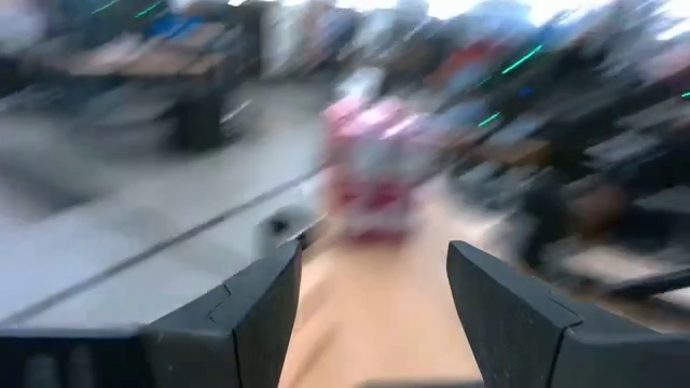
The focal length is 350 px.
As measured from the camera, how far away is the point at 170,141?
3129mm

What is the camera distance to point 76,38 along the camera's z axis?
3012mm

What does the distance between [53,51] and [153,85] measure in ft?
2.592

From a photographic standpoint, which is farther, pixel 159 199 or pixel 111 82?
pixel 111 82

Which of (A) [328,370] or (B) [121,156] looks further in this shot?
(B) [121,156]

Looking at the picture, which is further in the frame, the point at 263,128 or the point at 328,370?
the point at 263,128

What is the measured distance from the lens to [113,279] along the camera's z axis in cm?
171.6

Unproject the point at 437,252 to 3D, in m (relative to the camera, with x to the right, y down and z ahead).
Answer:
(0.101, 0.063, 0.394)

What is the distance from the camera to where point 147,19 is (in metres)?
3.377

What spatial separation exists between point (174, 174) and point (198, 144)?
15.84 inches

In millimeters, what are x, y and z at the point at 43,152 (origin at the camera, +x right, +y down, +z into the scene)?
(-2689, -390, 3054)

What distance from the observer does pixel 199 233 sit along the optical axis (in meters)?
2.204

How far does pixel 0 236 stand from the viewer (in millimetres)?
1923

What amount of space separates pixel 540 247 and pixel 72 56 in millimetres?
3896

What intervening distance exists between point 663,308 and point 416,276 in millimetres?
521

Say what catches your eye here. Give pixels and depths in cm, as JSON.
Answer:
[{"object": "blurred boxes", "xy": [372, 162], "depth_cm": 41.4}]

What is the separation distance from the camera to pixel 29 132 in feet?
10.404

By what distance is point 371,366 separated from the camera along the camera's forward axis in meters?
0.240
